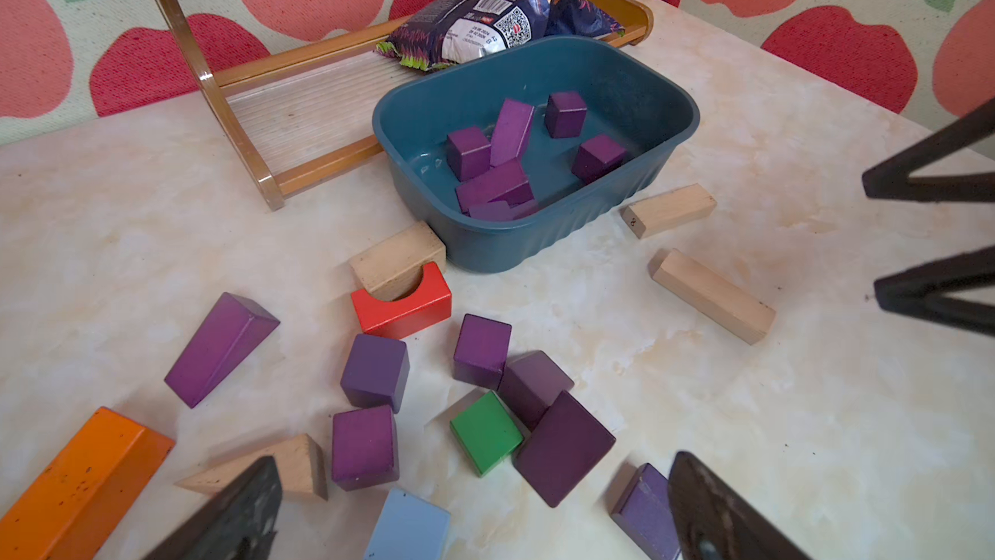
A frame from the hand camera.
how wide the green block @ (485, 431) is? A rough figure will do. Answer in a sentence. The green block @ (485, 431) is approximately 29 mm in width.
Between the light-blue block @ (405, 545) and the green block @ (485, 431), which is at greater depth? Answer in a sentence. Between the light-blue block @ (405, 545) and the green block @ (485, 431), the more distant from the lens is the green block.
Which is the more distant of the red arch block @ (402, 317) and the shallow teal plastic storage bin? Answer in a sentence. As for the red arch block @ (402, 317) and the shallow teal plastic storage bin, the farther away is the shallow teal plastic storage bin.
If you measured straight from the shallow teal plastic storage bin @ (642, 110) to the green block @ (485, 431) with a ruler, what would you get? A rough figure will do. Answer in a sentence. A string stretched from the shallow teal plastic storage bin @ (642, 110) to the green block @ (485, 431) would measure 286 mm.
